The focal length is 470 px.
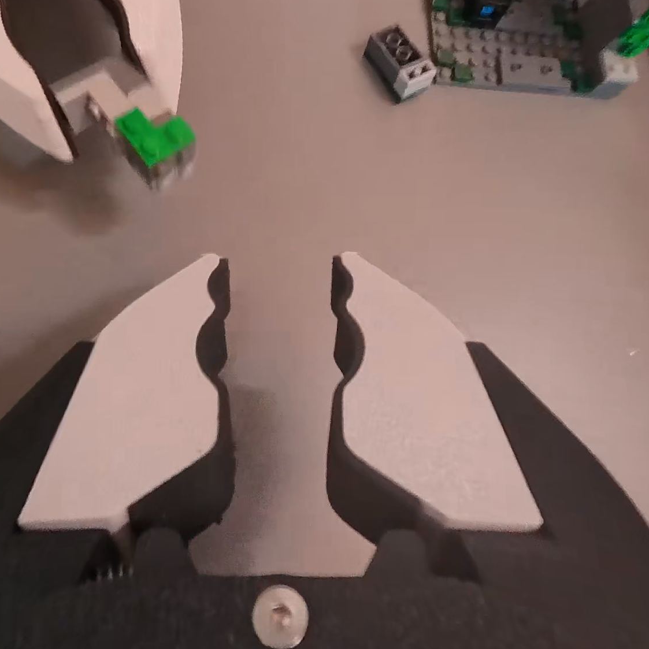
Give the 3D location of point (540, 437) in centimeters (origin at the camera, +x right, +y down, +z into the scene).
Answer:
(3.4, 1.7, 7.9)

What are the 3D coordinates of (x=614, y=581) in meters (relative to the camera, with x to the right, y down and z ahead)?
(0.034, 0.030, 0.063)

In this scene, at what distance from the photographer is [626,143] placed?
0.246m

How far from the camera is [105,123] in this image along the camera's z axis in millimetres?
123

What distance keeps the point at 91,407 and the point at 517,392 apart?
0.074 meters

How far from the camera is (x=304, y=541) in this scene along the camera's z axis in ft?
0.598

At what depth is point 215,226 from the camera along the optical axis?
19.1cm

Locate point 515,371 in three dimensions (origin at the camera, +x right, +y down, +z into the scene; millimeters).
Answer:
(81, 18, 213)

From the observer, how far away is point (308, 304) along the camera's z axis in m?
0.196

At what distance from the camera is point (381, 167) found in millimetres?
213

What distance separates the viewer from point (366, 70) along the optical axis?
0.219m

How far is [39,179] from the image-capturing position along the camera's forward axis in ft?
0.578

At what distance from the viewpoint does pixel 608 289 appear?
0.754 feet
